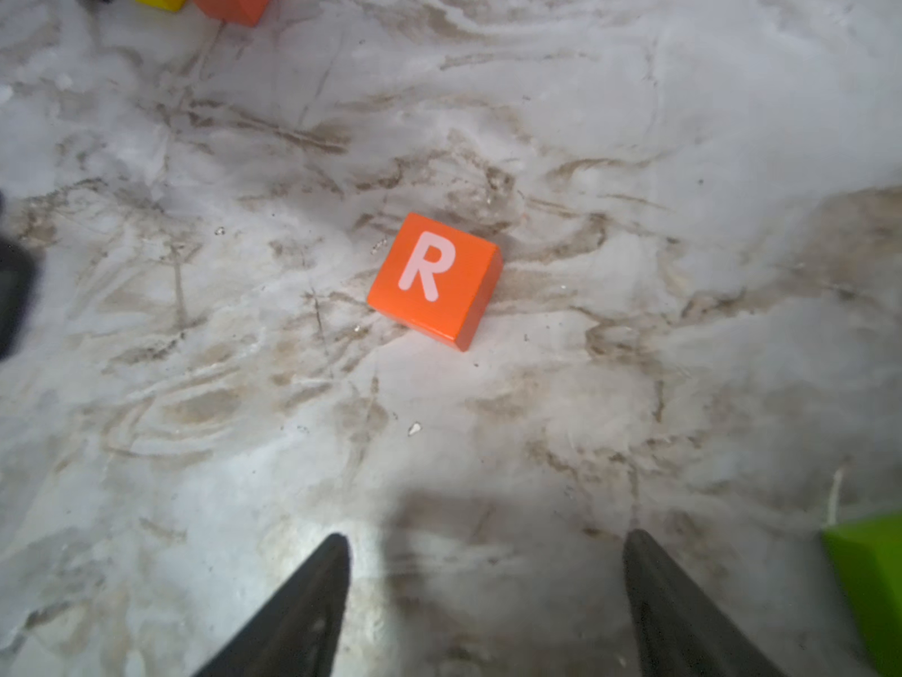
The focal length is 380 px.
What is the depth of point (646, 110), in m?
0.13
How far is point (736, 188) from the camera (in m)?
0.12
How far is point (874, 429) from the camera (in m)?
0.10
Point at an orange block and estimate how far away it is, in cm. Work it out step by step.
Location: (434, 285)
Endpoints: (415, 329), (458, 230)
Size in the image = √((458 - 415)² + (329 - 230)²) = 108 px
Real size ≈ 3.0 cm
Depth = focal length × real size / size in the image = 380 × 3.0 / 108 = 10.6 cm
